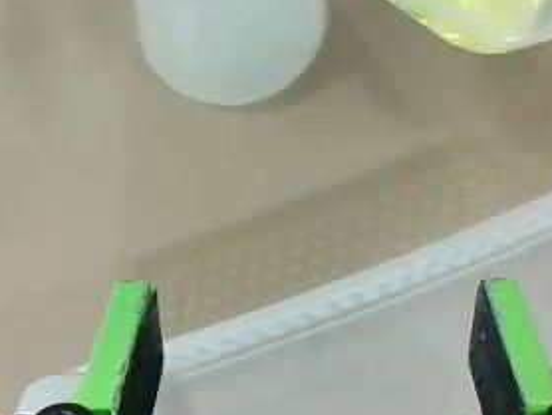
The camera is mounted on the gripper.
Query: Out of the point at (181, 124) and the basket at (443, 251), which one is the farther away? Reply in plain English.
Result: The point at (181, 124) is the more distant one.
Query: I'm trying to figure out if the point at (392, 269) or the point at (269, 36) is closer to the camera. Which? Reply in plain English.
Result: I'd say the point at (392, 269).
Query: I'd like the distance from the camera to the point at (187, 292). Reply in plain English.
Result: 0.380m or so.
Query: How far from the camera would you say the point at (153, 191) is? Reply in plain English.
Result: 0.391m, roughly.
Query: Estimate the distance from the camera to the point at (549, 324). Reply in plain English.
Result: About 0.355m.
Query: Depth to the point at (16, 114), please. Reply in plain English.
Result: The point at (16, 114) sits about 0.409m away.
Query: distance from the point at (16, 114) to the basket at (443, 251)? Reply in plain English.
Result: Just about 0.262m.
